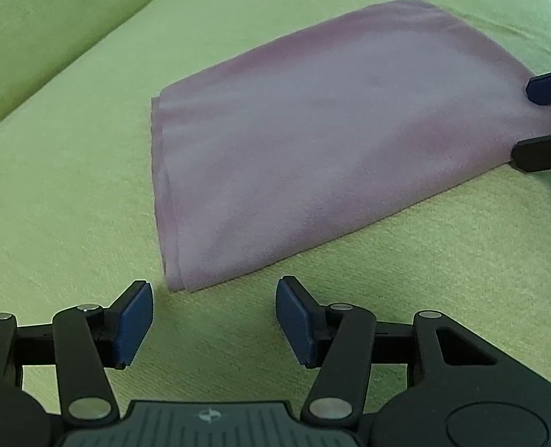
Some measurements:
Find a folded purple cloth and give the pixel. (324, 135)
I need to know if the spot at pixel (172, 173) is closer than 40 cm to the camera. Return a boolean. true
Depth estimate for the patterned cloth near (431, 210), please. This image doesn't seem to have a patterned cloth in it.
